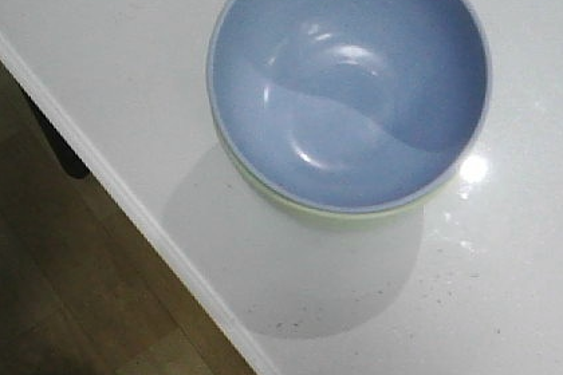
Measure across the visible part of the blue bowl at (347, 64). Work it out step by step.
Physical size ~ 13.2 cm
Edges: (208, 86), (485, 86)
Size in pixels = 485 - 208 = 277 px
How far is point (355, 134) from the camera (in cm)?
36.5
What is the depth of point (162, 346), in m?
1.13
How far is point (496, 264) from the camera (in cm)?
36.3
